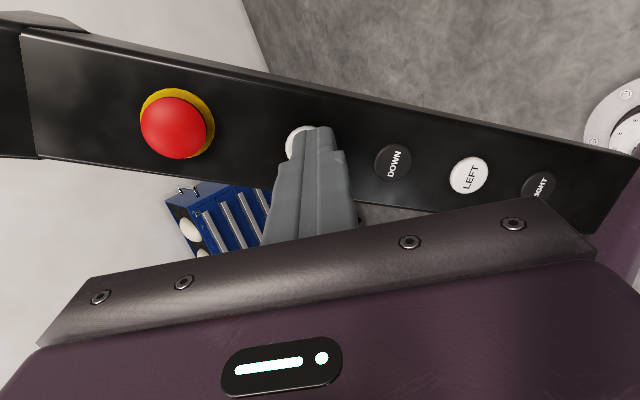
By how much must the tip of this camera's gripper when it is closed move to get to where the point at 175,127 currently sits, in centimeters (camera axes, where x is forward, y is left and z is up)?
(-1.6, 7.2, 0.8)

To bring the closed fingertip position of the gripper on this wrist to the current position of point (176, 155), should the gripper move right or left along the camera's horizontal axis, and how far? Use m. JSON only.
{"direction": "left", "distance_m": 0.075}

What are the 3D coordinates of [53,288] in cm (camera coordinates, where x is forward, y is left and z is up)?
(159.7, 128.9, -42.8)

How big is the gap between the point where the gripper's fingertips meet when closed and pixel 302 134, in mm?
16

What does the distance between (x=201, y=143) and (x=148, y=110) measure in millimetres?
29

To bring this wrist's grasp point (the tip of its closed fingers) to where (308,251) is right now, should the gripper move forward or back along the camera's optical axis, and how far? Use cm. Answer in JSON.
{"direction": "back", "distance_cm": 11.0}

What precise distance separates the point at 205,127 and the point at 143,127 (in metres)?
0.030

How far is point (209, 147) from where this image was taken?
0.188 m

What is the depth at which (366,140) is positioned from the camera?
199 millimetres

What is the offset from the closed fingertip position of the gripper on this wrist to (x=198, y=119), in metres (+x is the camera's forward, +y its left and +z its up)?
(-0.014, 0.061, 0.013)

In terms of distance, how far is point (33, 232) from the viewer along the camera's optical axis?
1.540m

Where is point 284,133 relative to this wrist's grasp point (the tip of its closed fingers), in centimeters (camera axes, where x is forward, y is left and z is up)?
(0.7, 1.9, 1.0)

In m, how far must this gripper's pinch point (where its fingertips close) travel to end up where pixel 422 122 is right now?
0.068

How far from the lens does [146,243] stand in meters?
1.828

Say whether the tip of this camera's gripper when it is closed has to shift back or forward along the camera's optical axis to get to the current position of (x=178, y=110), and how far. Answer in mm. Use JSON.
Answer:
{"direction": "back", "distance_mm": 19}

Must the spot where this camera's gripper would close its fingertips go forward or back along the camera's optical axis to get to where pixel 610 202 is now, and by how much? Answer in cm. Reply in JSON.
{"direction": "forward", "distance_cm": 6.4}

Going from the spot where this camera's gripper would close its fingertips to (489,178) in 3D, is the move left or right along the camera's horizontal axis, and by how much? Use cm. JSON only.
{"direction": "right", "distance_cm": 11.6}

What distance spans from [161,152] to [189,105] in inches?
1.18

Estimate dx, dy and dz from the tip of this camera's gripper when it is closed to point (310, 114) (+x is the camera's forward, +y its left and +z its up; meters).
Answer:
(0.004, 0.004, 0.020)

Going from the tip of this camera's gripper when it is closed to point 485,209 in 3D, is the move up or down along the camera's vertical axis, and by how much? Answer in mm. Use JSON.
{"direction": "down", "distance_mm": 30}
